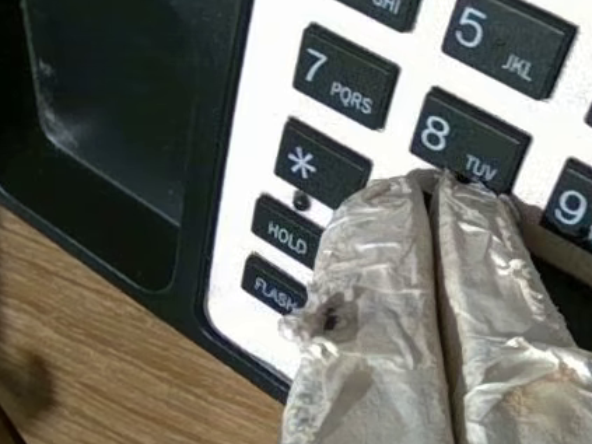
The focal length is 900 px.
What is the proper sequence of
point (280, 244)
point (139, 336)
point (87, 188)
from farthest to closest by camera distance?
1. point (139, 336)
2. point (87, 188)
3. point (280, 244)

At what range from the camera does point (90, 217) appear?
17.8 centimetres

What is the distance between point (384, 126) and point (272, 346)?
5.0 cm

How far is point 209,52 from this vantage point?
0.133 metres

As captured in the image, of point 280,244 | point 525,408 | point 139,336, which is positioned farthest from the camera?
point 139,336

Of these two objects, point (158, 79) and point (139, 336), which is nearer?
point (158, 79)

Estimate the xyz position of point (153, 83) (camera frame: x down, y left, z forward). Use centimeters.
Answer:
(-2.4, 2.5, 15.8)

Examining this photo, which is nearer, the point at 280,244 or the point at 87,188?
the point at 280,244

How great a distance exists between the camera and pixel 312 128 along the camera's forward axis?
129 mm

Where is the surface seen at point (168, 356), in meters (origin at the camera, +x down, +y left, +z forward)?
(0.033, 0.030, 0.216)

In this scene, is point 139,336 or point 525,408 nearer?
point 525,408

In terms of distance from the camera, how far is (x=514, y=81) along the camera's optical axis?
0.350ft

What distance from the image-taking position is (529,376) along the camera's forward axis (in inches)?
3.29

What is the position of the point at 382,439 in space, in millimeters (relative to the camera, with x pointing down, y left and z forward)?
(19, -7, 76)

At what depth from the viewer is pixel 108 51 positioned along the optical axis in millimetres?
162

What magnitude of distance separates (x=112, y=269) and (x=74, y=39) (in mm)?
43

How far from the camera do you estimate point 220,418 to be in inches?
8.33

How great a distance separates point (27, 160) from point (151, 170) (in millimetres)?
32

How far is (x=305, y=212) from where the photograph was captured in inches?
5.36

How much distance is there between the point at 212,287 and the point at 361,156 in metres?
0.044

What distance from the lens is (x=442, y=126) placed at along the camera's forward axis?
0.115 metres

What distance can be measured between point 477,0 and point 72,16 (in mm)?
85

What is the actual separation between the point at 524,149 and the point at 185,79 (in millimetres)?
65
